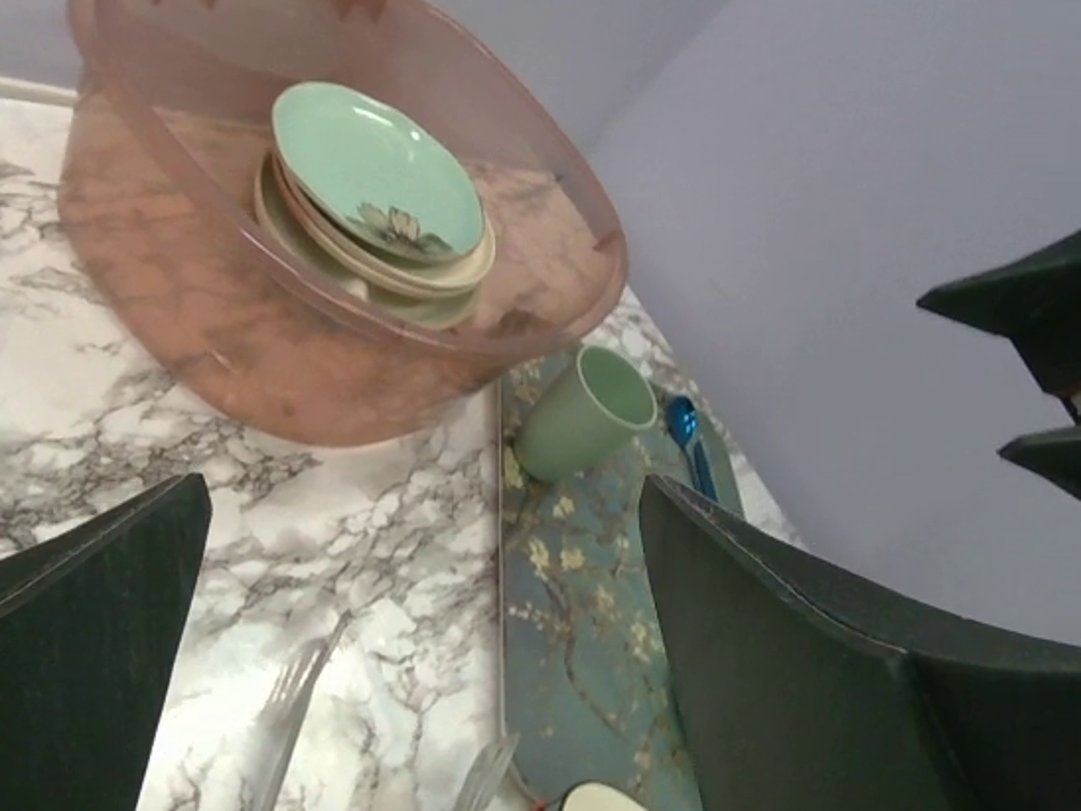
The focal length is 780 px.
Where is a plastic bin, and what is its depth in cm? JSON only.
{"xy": [194, 46], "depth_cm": 53.0}
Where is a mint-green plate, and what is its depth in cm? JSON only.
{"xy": [363, 160], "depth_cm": 64.0}
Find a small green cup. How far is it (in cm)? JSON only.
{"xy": [600, 401], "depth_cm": 61.8}
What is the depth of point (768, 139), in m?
0.879
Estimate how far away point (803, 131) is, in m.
0.852
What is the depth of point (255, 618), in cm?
43.5
